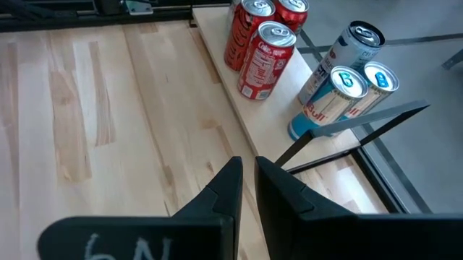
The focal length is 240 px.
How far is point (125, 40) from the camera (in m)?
0.493
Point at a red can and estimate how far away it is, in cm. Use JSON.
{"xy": [270, 50], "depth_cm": 32.5}
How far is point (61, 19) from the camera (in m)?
0.458
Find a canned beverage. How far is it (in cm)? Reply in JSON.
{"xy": [344, 89], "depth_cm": 29.1}
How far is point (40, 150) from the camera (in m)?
0.347
